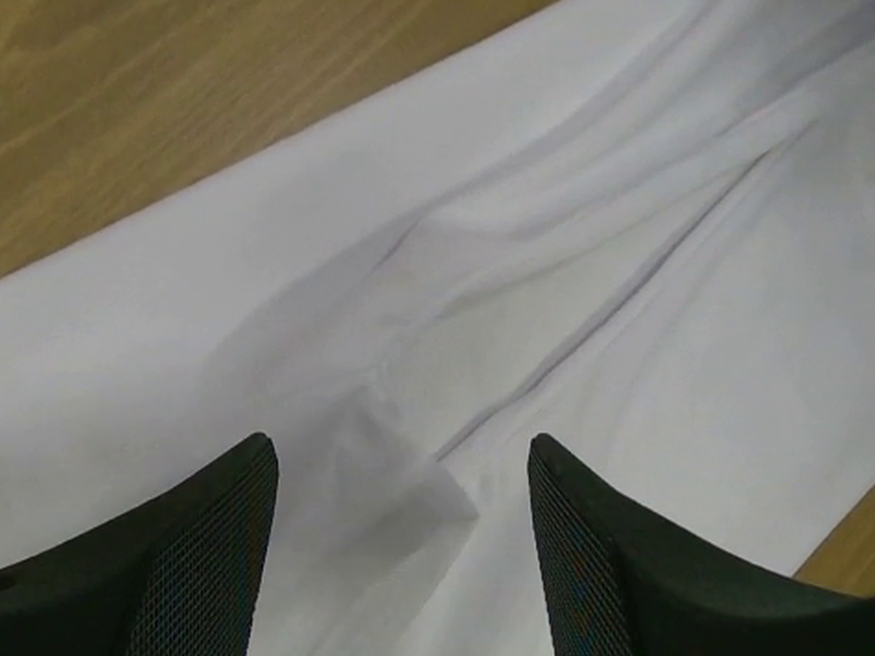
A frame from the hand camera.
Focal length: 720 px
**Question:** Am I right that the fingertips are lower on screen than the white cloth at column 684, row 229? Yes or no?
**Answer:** Yes.

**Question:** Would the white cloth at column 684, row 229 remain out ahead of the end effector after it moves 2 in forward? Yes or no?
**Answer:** yes

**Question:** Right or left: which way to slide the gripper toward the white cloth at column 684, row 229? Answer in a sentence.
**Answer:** To bring the tool in line with the white cloth at column 684, row 229, nudge it right.

